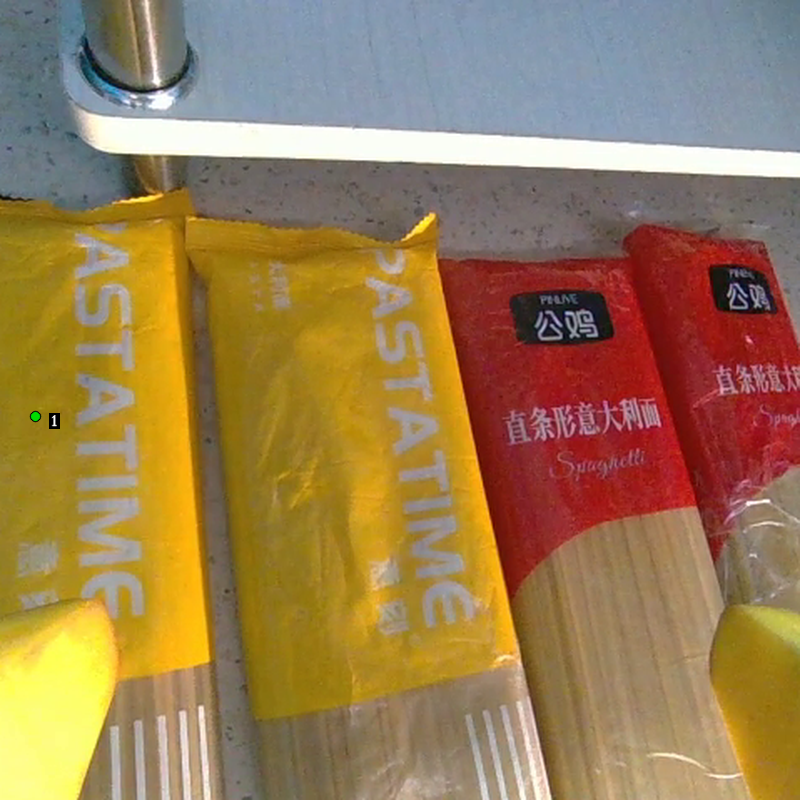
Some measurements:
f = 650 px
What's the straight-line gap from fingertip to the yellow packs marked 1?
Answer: about 14 cm
